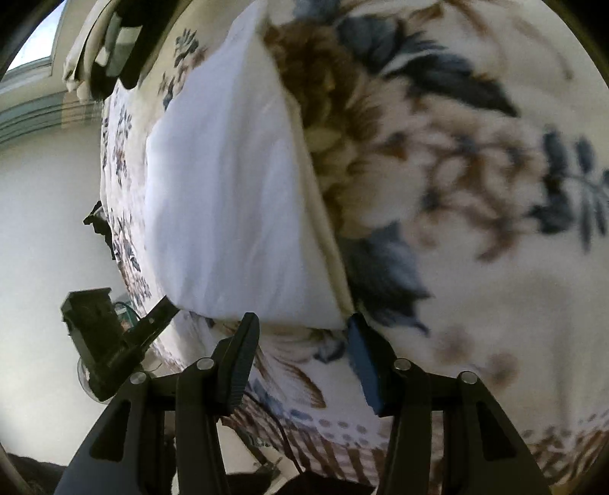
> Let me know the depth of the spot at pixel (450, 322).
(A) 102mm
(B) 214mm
A
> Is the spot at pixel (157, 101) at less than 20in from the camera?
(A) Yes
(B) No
A
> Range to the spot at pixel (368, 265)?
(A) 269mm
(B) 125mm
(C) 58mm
B
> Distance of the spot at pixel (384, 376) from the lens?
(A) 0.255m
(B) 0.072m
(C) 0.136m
B
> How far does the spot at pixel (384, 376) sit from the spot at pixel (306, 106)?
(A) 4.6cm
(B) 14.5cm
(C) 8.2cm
B
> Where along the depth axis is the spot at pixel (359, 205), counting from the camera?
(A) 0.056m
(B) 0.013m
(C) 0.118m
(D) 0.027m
C
